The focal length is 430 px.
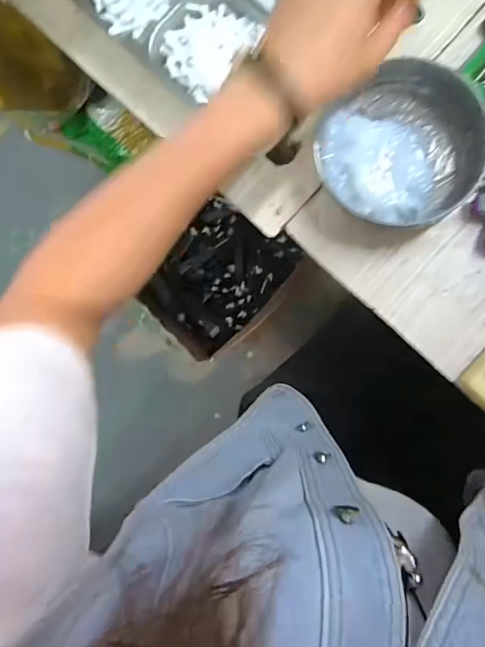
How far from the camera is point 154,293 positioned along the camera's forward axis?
0.79 meters

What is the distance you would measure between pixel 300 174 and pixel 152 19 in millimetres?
195

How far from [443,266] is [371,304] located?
0.07m

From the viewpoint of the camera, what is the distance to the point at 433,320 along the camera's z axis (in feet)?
1.18

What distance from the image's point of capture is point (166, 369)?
122.8cm

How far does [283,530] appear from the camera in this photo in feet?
0.90

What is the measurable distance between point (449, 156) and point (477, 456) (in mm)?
468

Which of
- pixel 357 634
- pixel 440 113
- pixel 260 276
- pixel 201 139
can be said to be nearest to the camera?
pixel 357 634

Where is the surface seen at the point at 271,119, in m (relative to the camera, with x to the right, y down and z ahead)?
(0.018, -0.125, 0.249)

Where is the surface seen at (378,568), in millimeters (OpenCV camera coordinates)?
(76, 132, 251)

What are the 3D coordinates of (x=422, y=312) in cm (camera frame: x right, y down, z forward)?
(15.7, -1.0, 36.0)

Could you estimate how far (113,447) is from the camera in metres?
1.20

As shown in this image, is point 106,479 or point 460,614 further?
point 106,479

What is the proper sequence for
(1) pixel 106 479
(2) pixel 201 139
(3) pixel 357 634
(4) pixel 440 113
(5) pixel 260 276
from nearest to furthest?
(3) pixel 357 634 < (2) pixel 201 139 < (4) pixel 440 113 < (5) pixel 260 276 < (1) pixel 106 479

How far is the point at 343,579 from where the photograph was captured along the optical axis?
0.787ft

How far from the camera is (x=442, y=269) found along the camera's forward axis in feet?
1.16

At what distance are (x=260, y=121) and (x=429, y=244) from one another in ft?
0.64

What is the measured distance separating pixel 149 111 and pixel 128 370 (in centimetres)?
86.2

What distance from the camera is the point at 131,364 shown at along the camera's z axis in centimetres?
120.1

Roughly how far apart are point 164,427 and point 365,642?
3.445 feet

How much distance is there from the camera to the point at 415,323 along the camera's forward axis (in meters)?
0.36

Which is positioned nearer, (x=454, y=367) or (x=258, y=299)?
(x=454, y=367)

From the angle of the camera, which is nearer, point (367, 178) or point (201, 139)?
point (201, 139)
